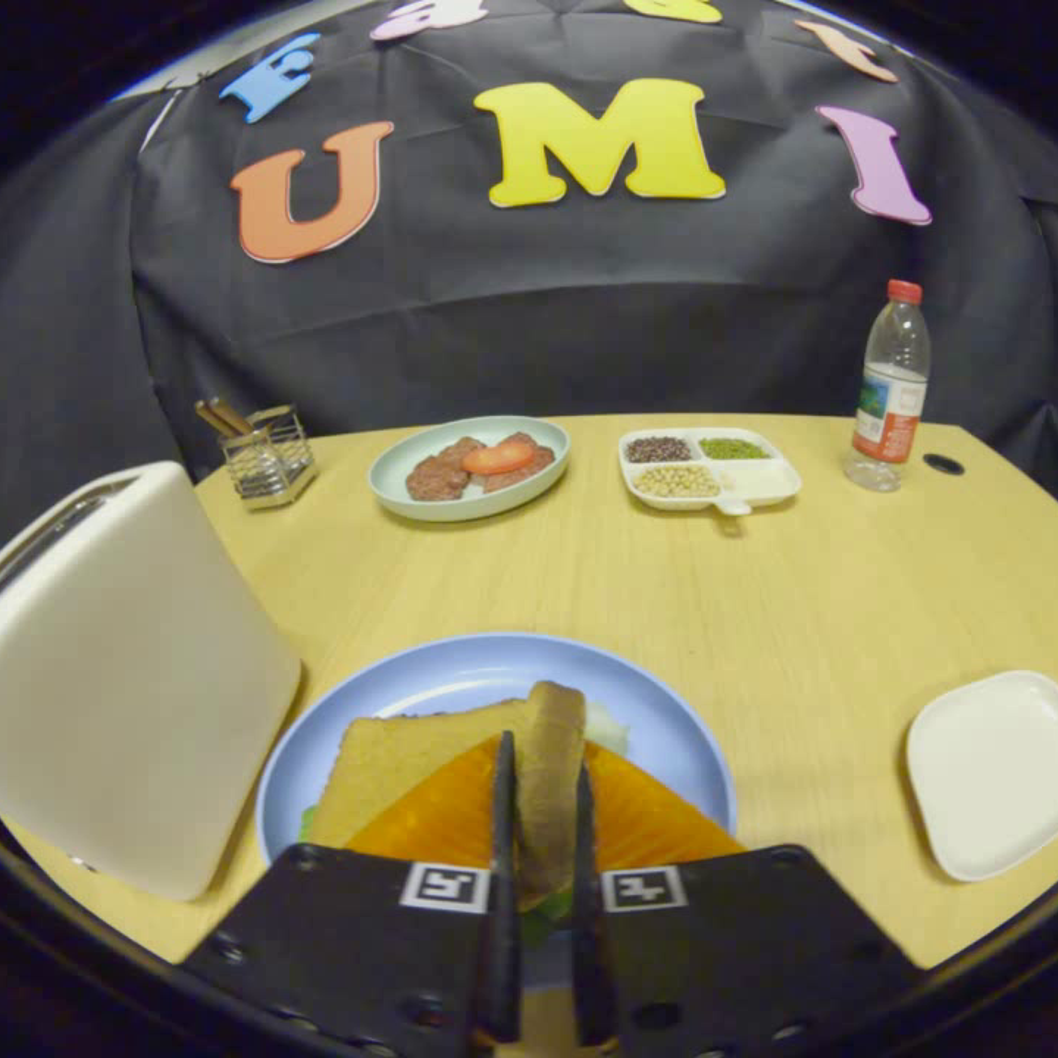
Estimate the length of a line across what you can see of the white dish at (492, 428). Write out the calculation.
True size ≈ 20.3 cm
Edge pixels: (372, 488), (568, 449)
Size in pixels = √((568 - 372)² + (488 - 449)²) = 200 px
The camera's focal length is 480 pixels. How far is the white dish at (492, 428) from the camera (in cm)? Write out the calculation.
Depth = focal length × true size / size in pixels = 480 × 20.3 / 200 = 48.7 cm
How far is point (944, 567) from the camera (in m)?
0.28
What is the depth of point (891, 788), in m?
0.15
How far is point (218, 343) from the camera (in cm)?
60.9
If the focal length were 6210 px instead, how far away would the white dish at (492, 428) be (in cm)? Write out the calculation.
Depth = focal length × true size / size in pixels = 6210 × 20.3 / 200 = 630.3 cm
